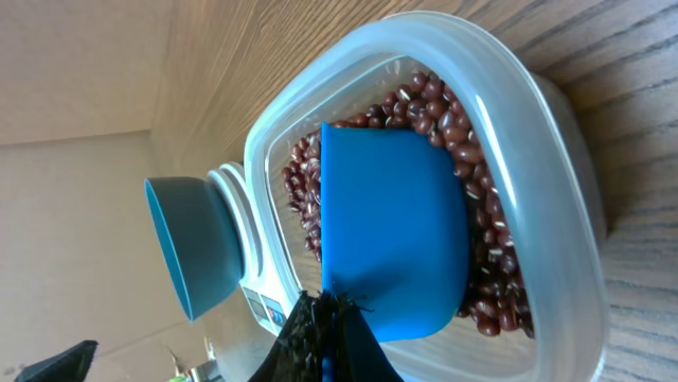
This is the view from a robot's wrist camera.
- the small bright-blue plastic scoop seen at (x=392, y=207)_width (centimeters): 4.7
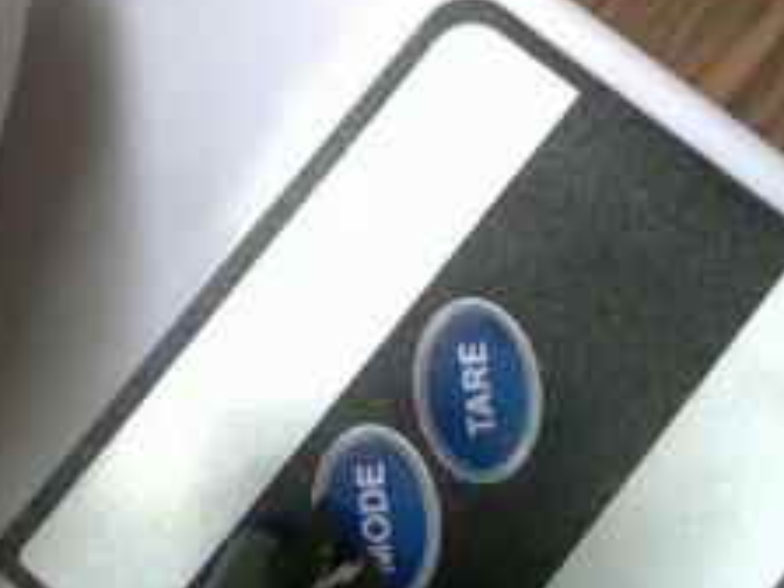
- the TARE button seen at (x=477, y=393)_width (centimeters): 1.1
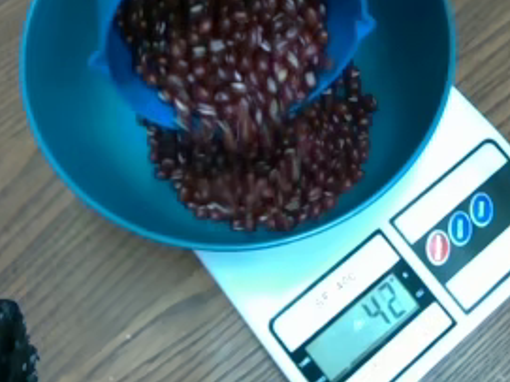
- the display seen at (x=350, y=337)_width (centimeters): 2.1
